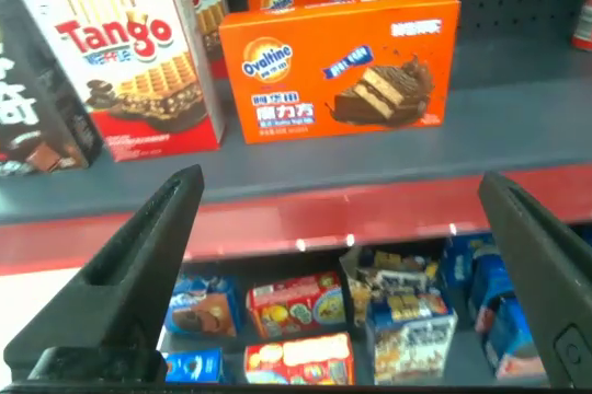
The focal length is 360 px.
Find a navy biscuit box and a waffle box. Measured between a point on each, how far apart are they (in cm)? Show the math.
Navy biscuit box: at (411, 321), depth ≈ 46.3 cm
Waffle box: at (126, 43), depth ≈ 26.0 cm
Gap across the image ≈ 37.8 cm
Depth gap = 46.3 - 26.0 = 20.3 cm
Straight-line distance = sqrt(gap across the image^2 + depth gap^2) = sqrt(37.8^2 + 20.3^2) = 42.9 cm
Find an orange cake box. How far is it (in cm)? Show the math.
Position in the image: (340, 65)
Edges: (230, 79), (450, 57)
Span in pixels = sqrt((450 - 230)^2 + (79 - 57)^2) = 221 px
Physical span ≈ 17.3 cm
Depth = focal length * physical span / span in pixels = 360 * 17.3 / 221 = 28.2 cm
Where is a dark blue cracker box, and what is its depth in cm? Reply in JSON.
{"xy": [511, 349], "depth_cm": 50.4}
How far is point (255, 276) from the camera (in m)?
0.63
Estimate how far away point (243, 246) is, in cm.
27.3
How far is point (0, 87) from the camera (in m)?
0.27
